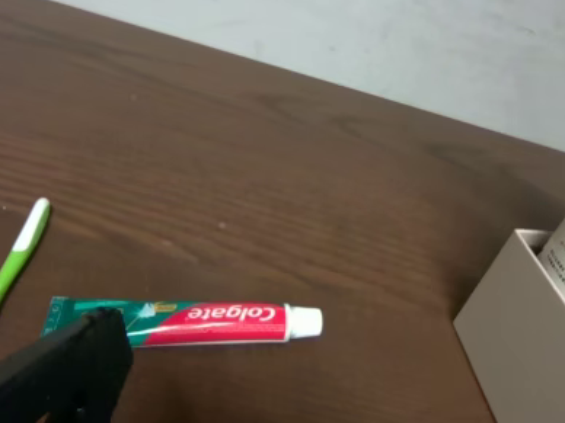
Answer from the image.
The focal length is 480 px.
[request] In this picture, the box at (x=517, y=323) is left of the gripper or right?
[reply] That's right.
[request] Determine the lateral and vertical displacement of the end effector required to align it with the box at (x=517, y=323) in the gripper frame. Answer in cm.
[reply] Shift 10.4 cm to the right and 13.4 cm down.
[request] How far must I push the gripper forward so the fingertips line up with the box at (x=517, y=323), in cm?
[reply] 13.6 cm.
